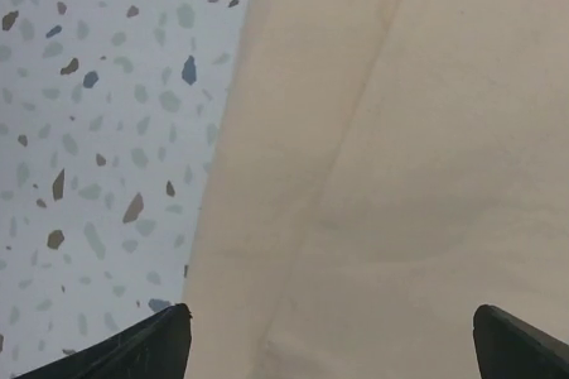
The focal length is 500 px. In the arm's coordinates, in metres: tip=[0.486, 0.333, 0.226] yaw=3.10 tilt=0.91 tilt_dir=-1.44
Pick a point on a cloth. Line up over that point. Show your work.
Cloth: pixel (478, 180)
Where the gripper would land: (395, 290)
Gap right in the picture ≈ 0.051 m
Gap up in the picture ≈ 0.066 m
Picture right, in the arm's axes = (cos(yaw), sin(yaw)) = (cos(3.10), sin(3.10)) = (-0.999, 0.042)
Picture up, in the arm's axes = (-sin(yaw), cos(yaw)) = (-0.042, -0.999)
Move = gap right × picture right + gap up × picture up = 0.051 × (-0.999, 0.042) + 0.066 × (-0.042, -0.999) = (-0.054, -0.064) m
New position = tip + move = (0.486, 0.333) + (-0.054, -0.064) = (0.432, 0.269) m
Distance to move = √((-0.054)² + (-0.064)²) = 0.084 m
Already lined up (within 0.02 m)? 0.084 ≥ 0.02, so no
